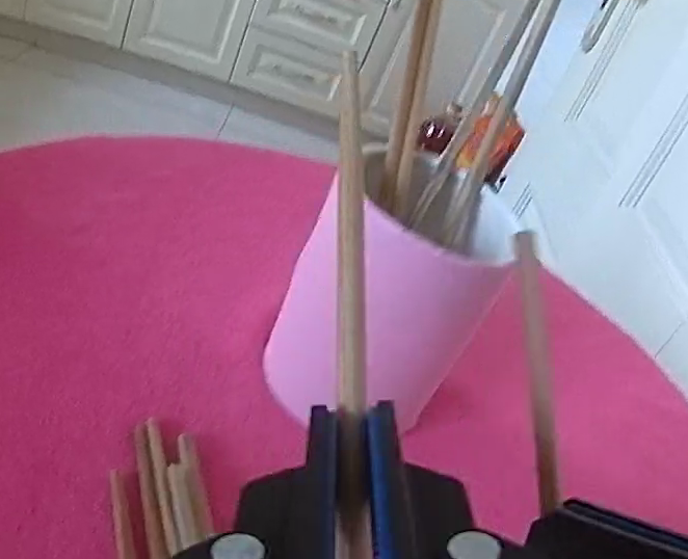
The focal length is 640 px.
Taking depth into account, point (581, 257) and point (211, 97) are 159 cm apart.
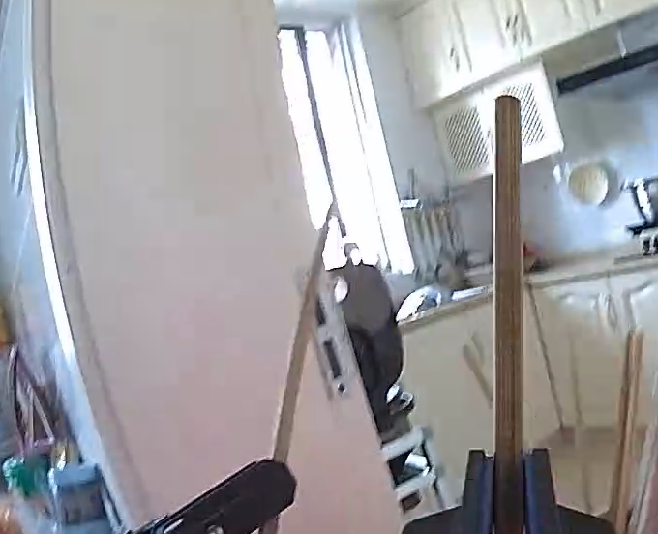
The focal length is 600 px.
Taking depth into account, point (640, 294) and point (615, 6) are 119 cm apart.
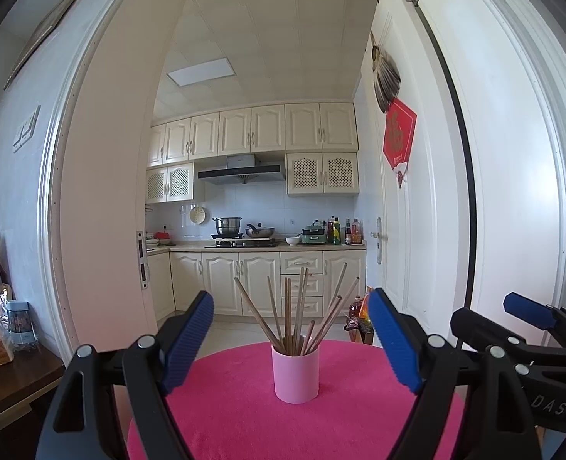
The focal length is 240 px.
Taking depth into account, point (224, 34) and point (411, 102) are 136 cm apart.
